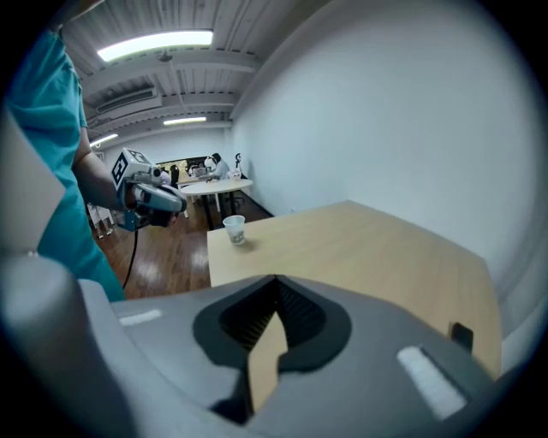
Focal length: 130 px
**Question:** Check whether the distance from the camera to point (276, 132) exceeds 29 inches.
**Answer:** Yes

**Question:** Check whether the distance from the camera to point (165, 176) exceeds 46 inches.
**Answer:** Yes

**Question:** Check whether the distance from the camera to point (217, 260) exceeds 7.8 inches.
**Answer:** Yes

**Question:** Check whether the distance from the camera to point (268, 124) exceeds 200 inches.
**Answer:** No

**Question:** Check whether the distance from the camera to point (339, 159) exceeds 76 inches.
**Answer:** No

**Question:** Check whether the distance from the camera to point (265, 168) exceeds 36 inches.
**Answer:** Yes

